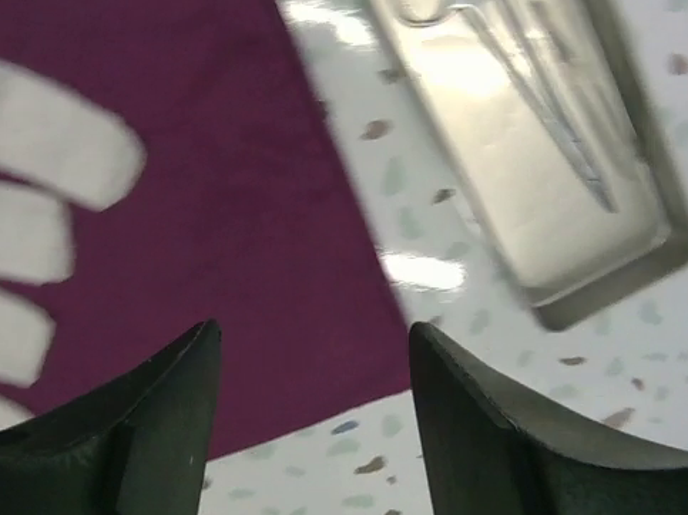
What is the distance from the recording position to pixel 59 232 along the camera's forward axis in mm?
276

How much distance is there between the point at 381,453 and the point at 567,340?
0.128 meters

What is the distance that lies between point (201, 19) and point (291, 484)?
0.268 meters

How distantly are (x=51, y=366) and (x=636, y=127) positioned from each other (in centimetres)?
33.1

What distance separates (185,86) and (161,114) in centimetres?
1.8

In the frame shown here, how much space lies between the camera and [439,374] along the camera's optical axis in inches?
4.39

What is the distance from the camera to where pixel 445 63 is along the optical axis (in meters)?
0.264

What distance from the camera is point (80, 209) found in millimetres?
274

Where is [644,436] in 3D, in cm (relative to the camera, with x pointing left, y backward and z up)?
(-18.5, -34.8, -11.0)

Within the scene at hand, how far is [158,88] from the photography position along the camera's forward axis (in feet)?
0.844

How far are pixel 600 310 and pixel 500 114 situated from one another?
0.111 m

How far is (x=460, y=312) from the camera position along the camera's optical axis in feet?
1.019

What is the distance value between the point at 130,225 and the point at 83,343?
0.076 metres

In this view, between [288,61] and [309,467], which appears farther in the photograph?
[309,467]

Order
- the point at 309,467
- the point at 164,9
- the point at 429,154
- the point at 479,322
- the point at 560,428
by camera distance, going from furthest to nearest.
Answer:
the point at 309,467
the point at 479,322
the point at 429,154
the point at 164,9
the point at 560,428

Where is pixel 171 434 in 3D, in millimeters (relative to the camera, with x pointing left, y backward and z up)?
(29, -94, -30)

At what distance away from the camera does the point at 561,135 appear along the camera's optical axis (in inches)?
11.00

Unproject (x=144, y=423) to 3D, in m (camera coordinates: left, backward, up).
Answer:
(0.029, -0.080, -0.024)

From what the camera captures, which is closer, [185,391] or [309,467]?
[185,391]

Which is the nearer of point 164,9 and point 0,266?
point 164,9

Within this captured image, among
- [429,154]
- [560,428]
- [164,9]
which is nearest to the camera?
[560,428]

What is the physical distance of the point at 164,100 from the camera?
25.9 centimetres

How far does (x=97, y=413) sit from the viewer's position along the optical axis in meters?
0.082
